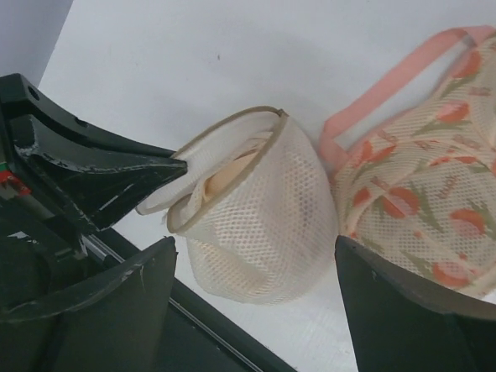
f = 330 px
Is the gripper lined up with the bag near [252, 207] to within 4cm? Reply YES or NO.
NO
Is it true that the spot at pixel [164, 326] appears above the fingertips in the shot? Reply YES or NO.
NO.
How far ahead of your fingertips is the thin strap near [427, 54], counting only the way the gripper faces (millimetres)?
Something like 241mm.
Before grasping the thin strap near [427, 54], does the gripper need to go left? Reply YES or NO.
NO
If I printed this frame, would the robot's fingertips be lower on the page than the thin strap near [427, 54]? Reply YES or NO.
YES.
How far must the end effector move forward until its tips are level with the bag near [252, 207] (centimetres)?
Approximately 8.0cm.
